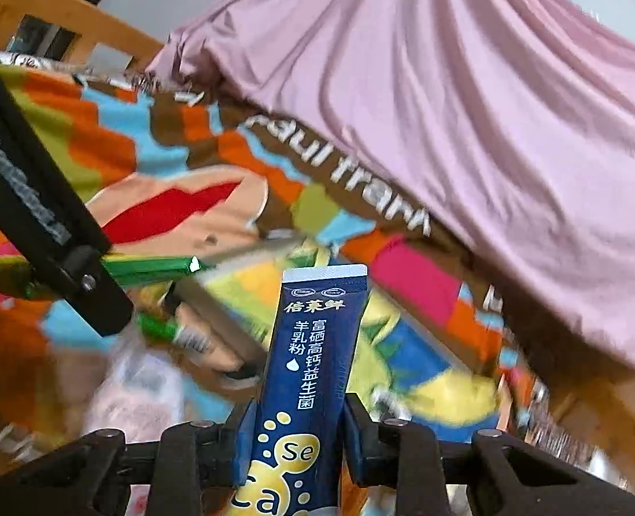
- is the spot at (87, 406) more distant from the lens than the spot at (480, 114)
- No
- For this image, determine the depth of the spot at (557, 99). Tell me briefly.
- 73.3 centimetres or so.
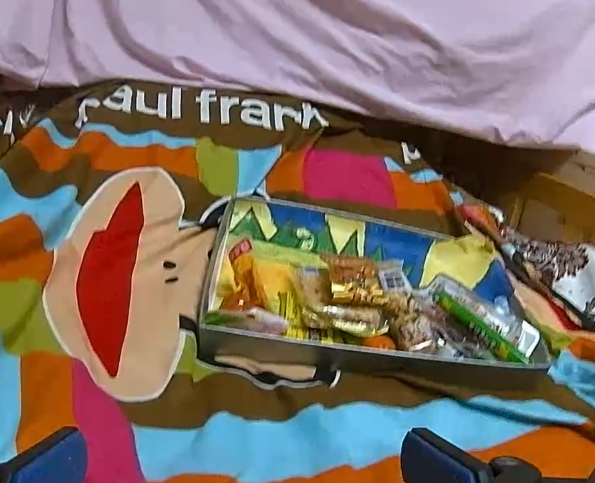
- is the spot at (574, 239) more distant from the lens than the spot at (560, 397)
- Yes
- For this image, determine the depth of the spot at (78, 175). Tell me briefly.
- 52.0 centimetres or so.
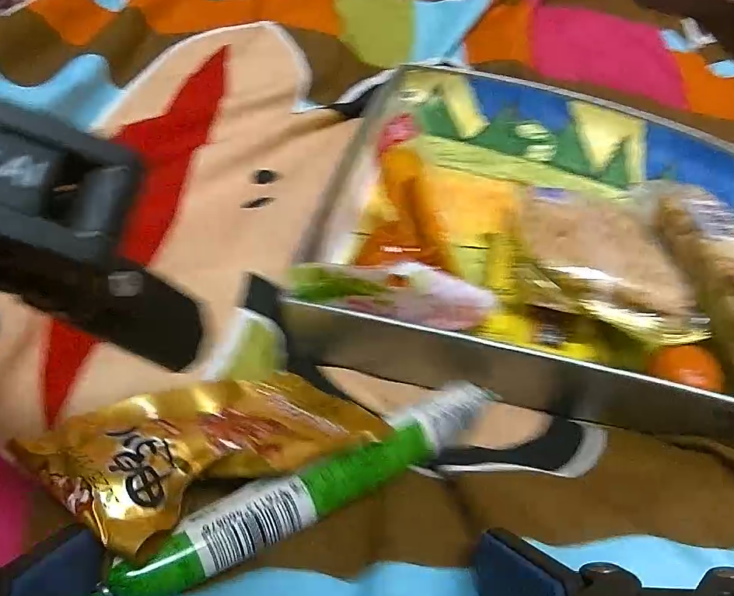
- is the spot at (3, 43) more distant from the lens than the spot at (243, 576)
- Yes
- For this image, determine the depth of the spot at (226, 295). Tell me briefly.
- 22.7 centimetres or so.
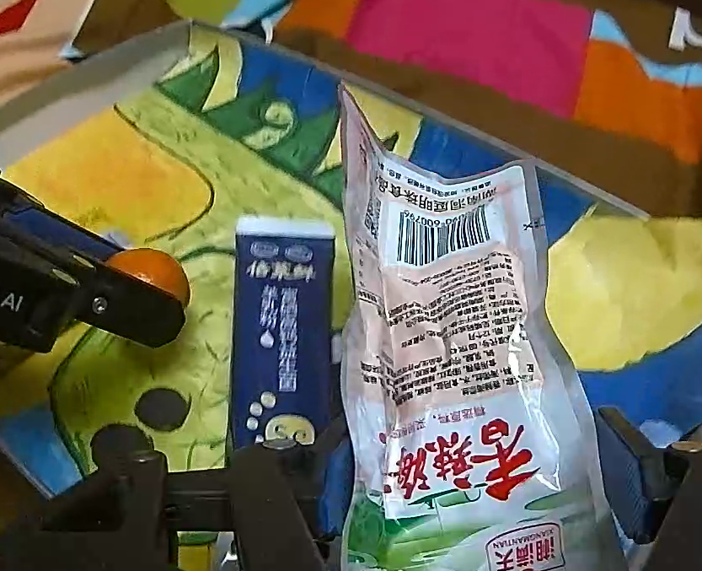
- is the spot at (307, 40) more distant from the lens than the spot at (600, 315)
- Yes
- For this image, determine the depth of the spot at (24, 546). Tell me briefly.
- 6.5 centimetres or so.
